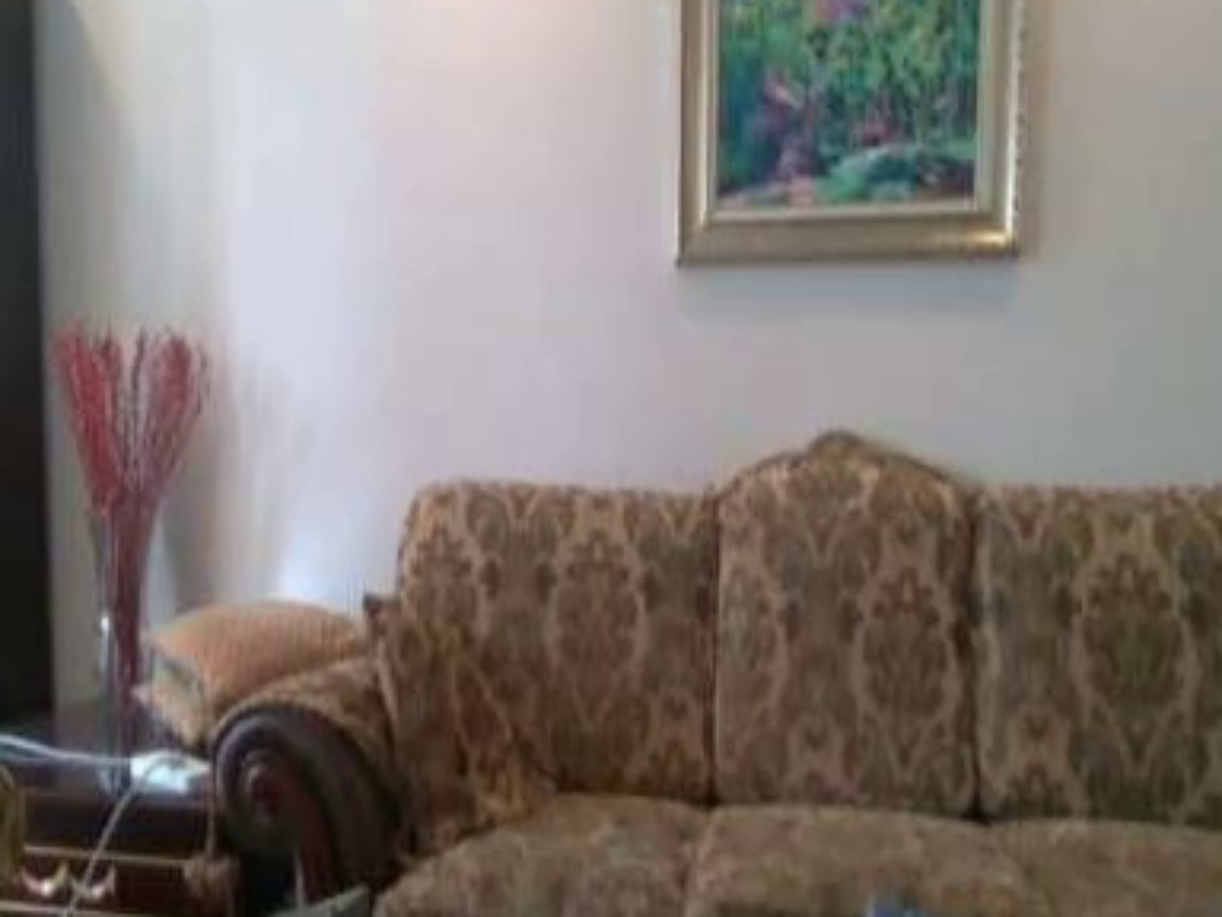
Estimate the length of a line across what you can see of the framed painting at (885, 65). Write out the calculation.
Physical size: about 78.3 cm
Edges: (682, 65), (1023, 65)
Size in pixels = 1023 - 682 = 341 px
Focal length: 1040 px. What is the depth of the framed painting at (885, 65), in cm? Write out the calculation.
Depth = focal length * physical size / size in pixels = 1040 * 78.3 / 341 = 238.8 cm
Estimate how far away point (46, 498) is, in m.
2.94
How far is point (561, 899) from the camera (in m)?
1.73
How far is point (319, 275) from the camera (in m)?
2.77
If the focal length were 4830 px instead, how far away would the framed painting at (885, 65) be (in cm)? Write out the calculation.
Depth = focal length * physical size / size in pixels = 4830 * 78.3 / 341 = 1109.1 cm
